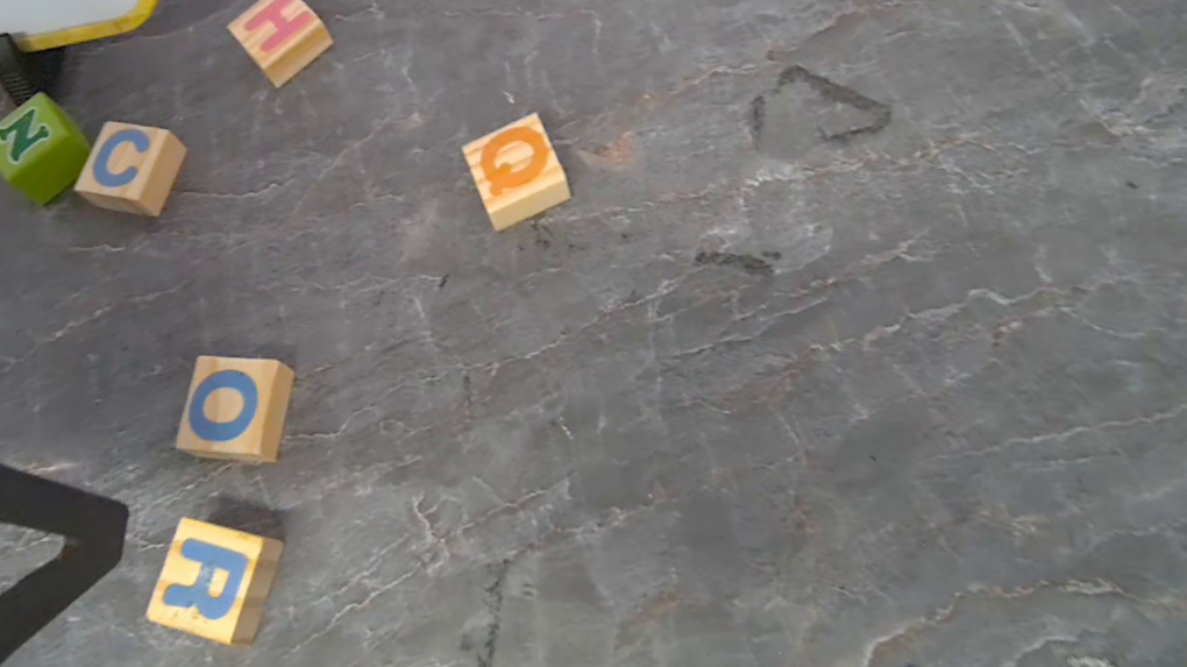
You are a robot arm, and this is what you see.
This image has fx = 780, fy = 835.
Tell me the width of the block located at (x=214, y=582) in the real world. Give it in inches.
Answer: 1.3 inches
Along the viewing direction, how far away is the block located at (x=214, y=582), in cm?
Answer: 23.8 centimetres
